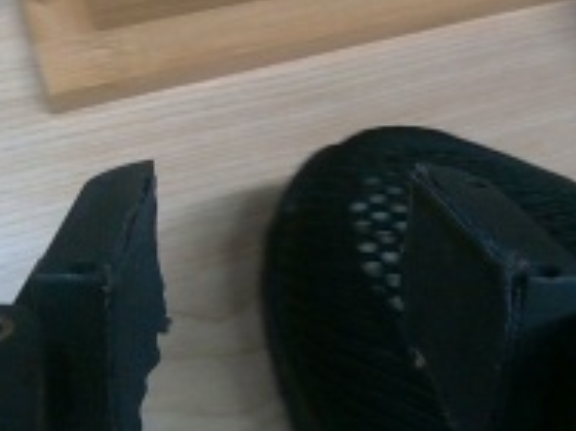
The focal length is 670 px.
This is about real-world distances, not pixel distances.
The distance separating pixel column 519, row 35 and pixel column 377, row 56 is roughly 5.7 cm.
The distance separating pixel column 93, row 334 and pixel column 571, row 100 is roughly 21.0 cm.
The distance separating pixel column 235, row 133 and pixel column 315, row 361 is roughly 8.4 cm.
